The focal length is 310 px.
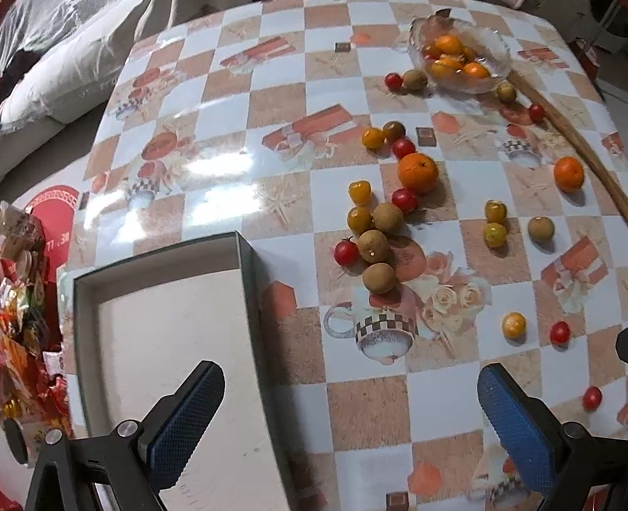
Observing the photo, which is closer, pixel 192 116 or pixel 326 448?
pixel 326 448

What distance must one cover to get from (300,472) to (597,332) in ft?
1.060

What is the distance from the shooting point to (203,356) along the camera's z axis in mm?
245

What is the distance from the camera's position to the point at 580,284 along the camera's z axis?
0.716ft

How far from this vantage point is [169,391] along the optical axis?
23.9 cm

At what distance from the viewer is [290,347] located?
244 millimetres

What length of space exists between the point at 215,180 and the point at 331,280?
15.7cm

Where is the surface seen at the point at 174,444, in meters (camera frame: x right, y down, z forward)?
(-0.043, 0.054, 0.071)

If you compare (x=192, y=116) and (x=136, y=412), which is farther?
(x=192, y=116)

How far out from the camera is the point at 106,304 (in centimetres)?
27.5

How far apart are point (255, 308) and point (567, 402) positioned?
309mm

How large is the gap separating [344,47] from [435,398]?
0.408 m

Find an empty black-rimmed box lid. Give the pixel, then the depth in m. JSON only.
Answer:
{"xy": [252, 314], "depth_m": 0.229}

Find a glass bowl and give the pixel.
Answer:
(495, 44)

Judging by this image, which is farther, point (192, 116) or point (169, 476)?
point (192, 116)

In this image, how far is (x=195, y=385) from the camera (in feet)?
0.296

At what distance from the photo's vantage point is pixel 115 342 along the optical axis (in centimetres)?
26.2

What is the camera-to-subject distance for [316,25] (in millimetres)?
348

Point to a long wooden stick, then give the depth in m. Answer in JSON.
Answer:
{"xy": [594, 161], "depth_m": 0.237}

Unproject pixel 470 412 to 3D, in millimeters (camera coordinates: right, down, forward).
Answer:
(130, 132, 208)
